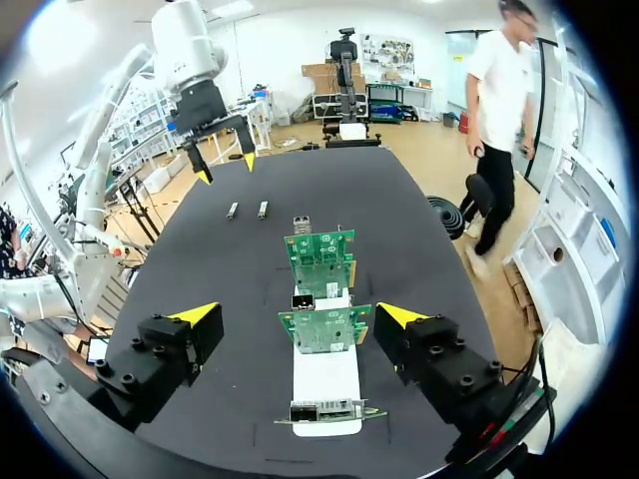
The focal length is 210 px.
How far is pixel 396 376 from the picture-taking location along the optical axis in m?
0.200

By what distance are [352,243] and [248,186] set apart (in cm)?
34.9

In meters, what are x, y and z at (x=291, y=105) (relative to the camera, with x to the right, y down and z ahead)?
(-0.265, -2.232, 3.197)

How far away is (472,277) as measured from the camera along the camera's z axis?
3.321ft

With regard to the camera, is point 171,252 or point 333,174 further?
point 333,174

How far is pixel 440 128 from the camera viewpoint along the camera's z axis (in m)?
2.978

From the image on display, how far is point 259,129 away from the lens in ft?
7.981

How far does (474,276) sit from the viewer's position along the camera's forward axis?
101.3cm

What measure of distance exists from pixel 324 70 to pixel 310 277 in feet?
11.599

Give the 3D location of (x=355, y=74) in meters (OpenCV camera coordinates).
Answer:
(0.761, -2.433, 2.492)

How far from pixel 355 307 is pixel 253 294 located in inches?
8.88

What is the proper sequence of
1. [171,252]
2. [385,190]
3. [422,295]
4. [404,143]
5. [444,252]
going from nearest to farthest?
1. [422,295]
2. [444,252]
3. [171,252]
4. [385,190]
5. [404,143]

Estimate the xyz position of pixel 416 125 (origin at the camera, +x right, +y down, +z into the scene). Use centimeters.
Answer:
(200.9, -196.0, 308.7)

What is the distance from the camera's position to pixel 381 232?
383 mm

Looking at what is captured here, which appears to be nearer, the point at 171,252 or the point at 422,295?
the point at 422,295

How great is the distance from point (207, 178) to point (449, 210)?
1.134 m

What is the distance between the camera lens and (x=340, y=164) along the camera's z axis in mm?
593

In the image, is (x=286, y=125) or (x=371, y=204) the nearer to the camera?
(x=371, y=204)

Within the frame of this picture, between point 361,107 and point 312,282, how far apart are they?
333.8 centimetres

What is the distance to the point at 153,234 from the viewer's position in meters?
1.704

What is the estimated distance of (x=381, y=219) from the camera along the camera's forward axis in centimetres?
40.8

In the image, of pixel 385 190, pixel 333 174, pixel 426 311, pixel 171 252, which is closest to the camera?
pixel 426 311

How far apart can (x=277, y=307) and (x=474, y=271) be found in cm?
136.6
